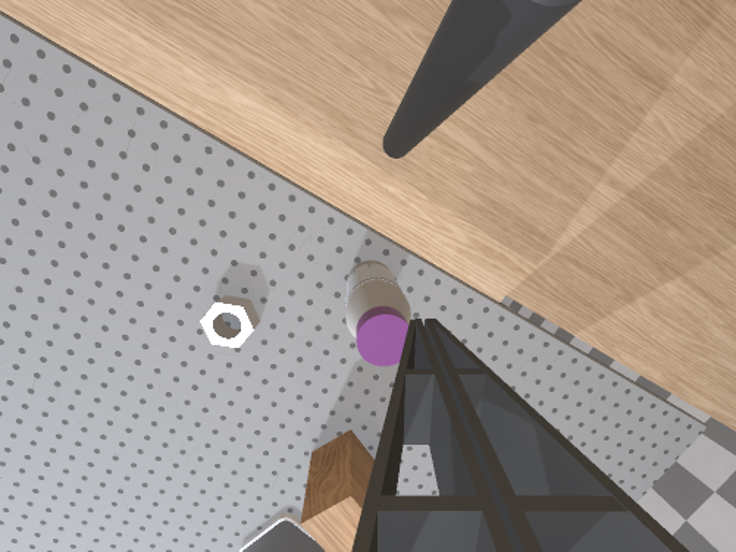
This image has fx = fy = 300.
### How far does the surface at (294, 46) lie from the point of view of this shot (cm)? Round it. Reply in plain English.
Judging by eye, the surface at (294, 46) is 87 cm from the camera.

### Is the nut seen at (224, 331) in excess of 10 cm from the lens? (Y/N)
Y

### Identify whichever of the bottle seen at (381, 319) and the block seen at (337, 494) lies farther from the camera. Reply in plain English.
For the bottle seen at (381, 319) versus the block seen at (337, 494), the deeper object is the block.

